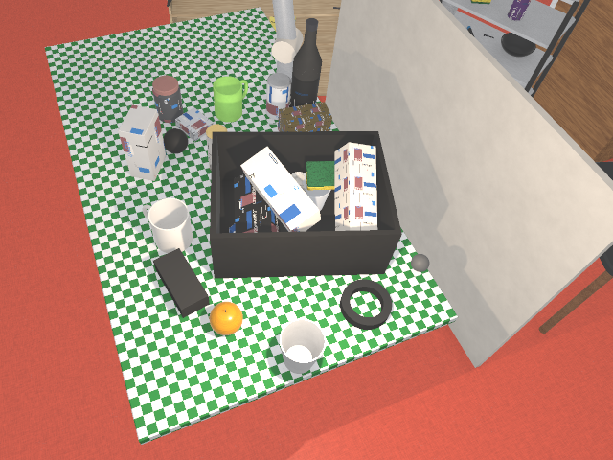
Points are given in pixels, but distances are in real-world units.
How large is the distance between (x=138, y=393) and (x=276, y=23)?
3.169ft

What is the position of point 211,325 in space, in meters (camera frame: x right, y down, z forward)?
(-0.201, 0.201, 1.068)

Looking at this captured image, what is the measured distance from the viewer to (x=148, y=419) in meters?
0.984

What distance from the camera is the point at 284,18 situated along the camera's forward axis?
1.317 meters

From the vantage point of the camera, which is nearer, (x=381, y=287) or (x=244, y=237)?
(x=244, y=237)

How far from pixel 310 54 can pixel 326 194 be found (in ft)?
1.223

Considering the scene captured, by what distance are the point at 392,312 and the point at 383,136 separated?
943 millimetres

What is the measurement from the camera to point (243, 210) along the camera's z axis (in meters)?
1.188

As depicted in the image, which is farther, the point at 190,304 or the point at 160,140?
the point at 160,140

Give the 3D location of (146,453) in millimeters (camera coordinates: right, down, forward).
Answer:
(-494, 689, 1550)

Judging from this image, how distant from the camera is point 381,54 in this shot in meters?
1.781

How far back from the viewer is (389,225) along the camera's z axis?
44.54 inches

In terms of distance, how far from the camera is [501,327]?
1.606 meters

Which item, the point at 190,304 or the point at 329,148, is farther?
the point at 329,148

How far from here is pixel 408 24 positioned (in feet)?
5.219

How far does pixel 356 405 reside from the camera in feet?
5.576

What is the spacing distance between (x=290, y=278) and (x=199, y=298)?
0.220 m
